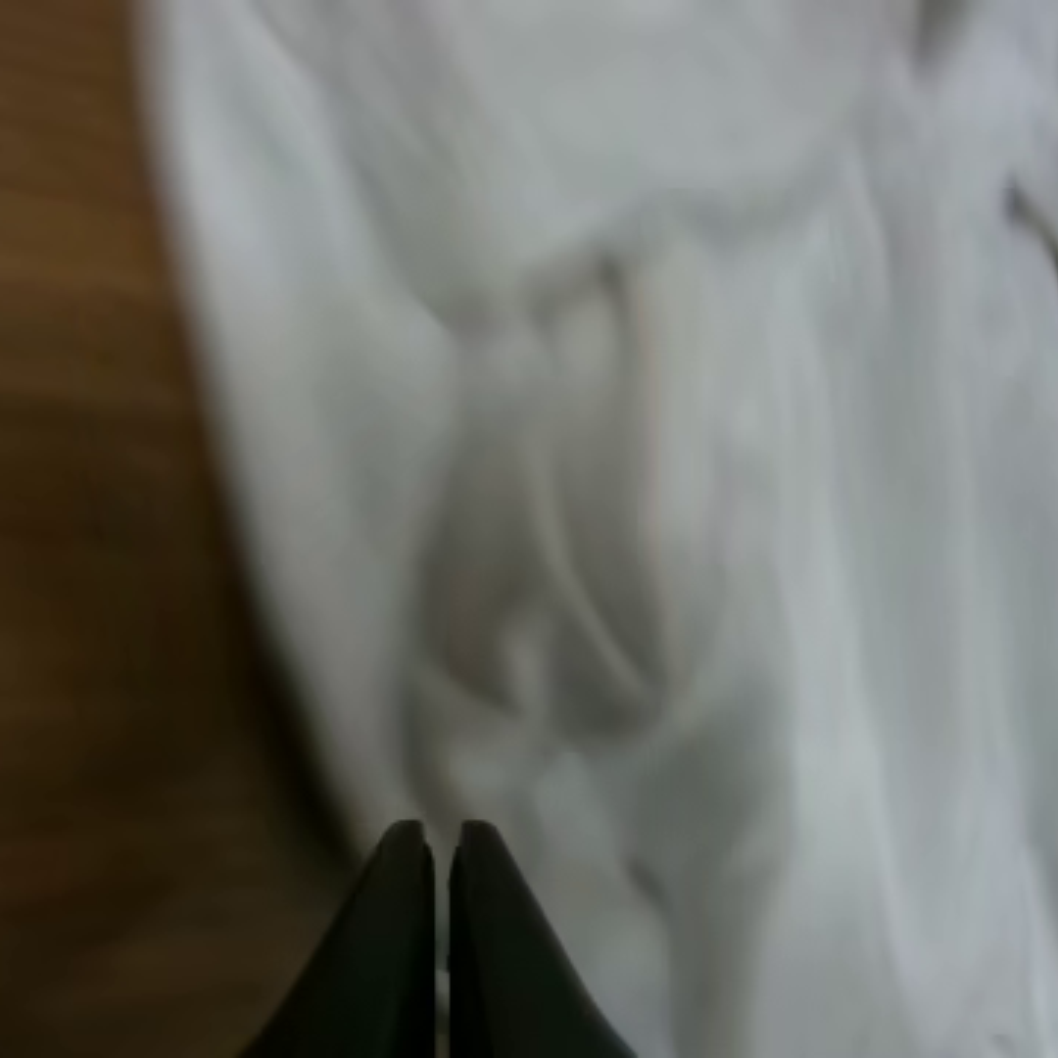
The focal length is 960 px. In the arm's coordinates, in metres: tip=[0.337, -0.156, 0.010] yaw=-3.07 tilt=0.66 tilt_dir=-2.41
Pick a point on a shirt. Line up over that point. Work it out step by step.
Shirt: at (745, 442)
Where the gripper would land: (334, 793)
Error right in the picture ≈ 0.072 m
Error up in the picture ≈ 0.044 m
Picture right, in the arm's axes = (cos(yaw), sin(yaw)) = (cos(-3.07), sin(-3.07)) = (-0.997, -0.072)
Picture up, in the arm's axes = (-sin(yaw), cos(yaw)) = (0.072, -0.997)
Move = error right × picture right + error up × picture up = 0.072 × (-0.997, -0.072) + 0.044 × (0.072, -0.997) = (-0.069, -0.049) m
New position = tip + move = (0.337, -0.156) + (-0.069, -0.049) = (0.268, -0.205) m
Length of the move = √((-0.069)² + (-0.049)²) = 0.085 m
Lined up already (within 0.02 m)? 0.085 ≥ 0.02, so no
